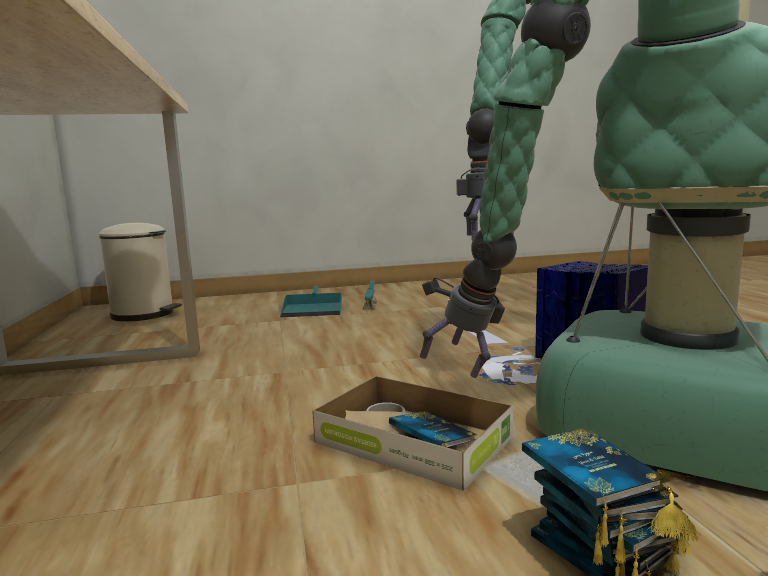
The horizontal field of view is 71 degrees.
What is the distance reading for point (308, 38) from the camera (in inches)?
98.89

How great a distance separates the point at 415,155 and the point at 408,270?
1.924ft

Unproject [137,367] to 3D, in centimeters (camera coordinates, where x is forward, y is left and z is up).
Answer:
(163.4, 74.7, -24.1)

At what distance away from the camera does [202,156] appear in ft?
8.239

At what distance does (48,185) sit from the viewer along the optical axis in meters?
2.247

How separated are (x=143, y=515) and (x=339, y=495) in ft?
1.070

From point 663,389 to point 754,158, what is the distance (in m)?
0.400

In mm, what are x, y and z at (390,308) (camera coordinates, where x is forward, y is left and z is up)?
(2263, -27, -86)

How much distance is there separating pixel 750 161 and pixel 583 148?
219.7 centimetres

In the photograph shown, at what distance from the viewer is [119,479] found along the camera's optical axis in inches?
39.81

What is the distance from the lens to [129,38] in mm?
2358

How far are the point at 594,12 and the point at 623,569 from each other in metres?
2.853

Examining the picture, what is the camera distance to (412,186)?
274.8cm

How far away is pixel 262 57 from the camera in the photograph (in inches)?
97.86

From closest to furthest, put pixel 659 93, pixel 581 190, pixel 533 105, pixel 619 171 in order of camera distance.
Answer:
1. pixel 533 105
2. pixel 659 93
3. pixel 619 171
4. pixel 581 190

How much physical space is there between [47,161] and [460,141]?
1881mm

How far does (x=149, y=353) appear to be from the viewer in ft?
5.512

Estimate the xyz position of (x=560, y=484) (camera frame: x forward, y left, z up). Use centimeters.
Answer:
(76.3, -25.0, -27.8)

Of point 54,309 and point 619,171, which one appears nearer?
point 619,171

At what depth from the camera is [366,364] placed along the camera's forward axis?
62.62 inches

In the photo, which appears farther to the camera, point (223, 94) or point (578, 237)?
point (578, 237)

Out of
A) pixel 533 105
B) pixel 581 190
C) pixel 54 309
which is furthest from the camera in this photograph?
pixel 581 190

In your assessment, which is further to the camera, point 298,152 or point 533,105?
point 298,152
